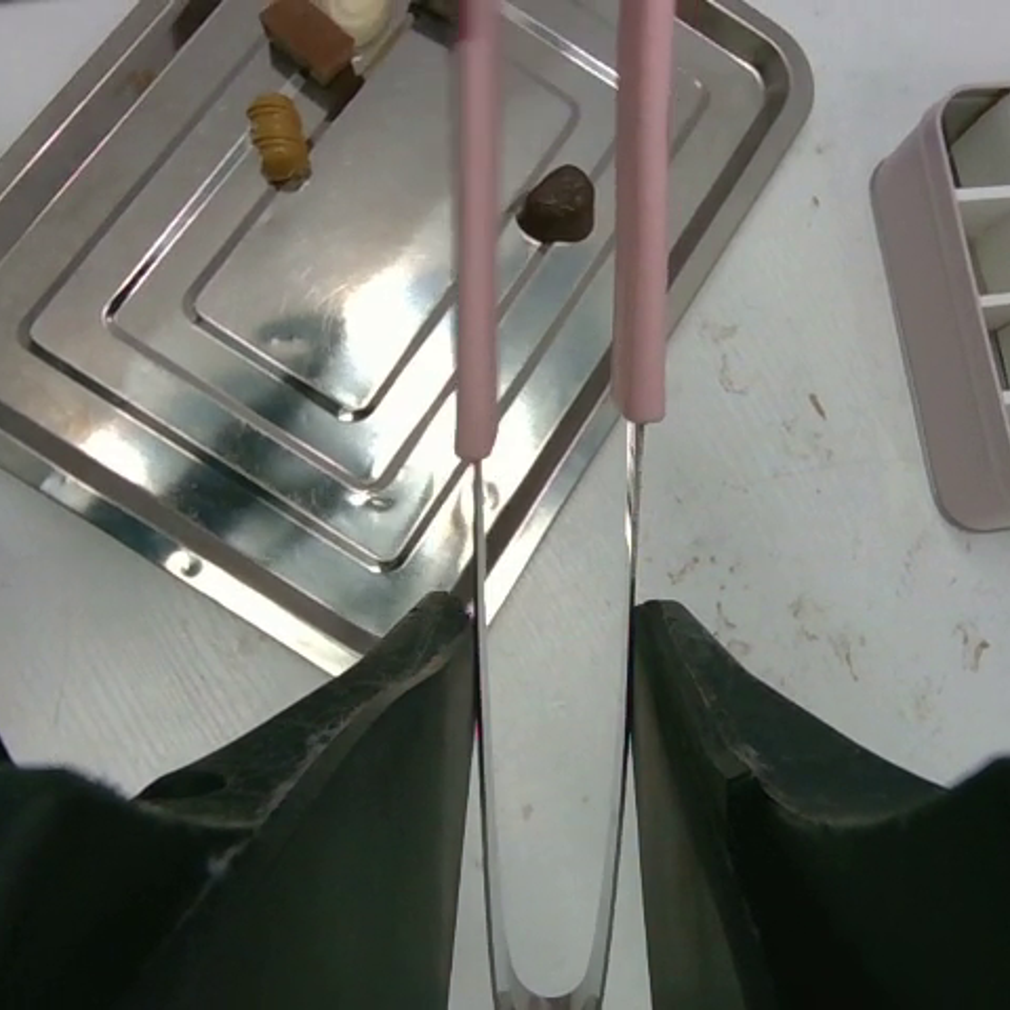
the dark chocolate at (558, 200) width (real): 33 millimetres
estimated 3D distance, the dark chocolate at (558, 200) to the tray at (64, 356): 208 millimetres
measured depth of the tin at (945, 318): 377 millimetres
